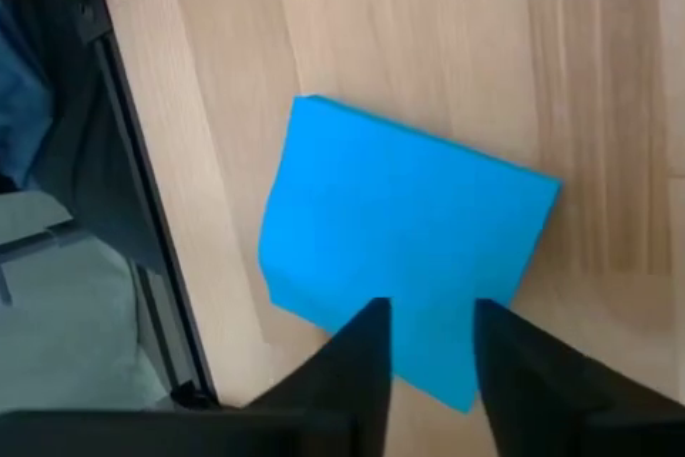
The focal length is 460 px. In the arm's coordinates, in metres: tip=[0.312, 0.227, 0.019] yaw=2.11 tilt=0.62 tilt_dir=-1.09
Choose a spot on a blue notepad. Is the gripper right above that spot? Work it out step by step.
Blue notepad: pixel (405, 241)
Where the gripper would land: (453, 296)
Error right in the image: about -0.014 m
Error up in the image: about 0.012 m
Image right, in the arm's axes = (cos(yaw), sin(yaw)) = (cos(2.11), sin(2.11)) = (-0.513, 0.858)
Image up, in the arm's axes = (-sin(yaw), cos(yaw)) = (-0.858, -0.513)
Move = error right * image right + error up * image up = -0.014 * (-0.513, 0.858) + 0.012 * (-0.858, -0.513) = (-0.003, -0.018) m
Target = tip + move = (0.312, 0.227) + (-0.003, -0.018) = (0.309, 0.209) m
Length of the move = sqrt((-0.003)^2 + (-0.018)^2) = 0.018 m
Lined up (within 0.02 m)? 0.018 < 0.02, so yes
